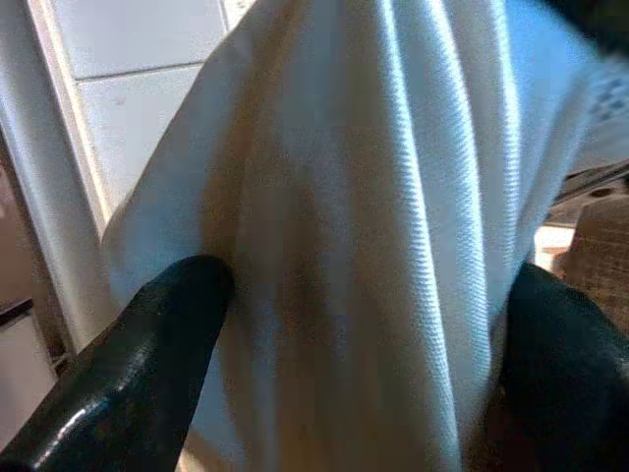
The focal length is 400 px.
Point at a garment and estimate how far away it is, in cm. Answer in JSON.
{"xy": [370, 154], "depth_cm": 6.1}
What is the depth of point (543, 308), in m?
0.07
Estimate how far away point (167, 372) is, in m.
0.07
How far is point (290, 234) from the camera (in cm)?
8.0
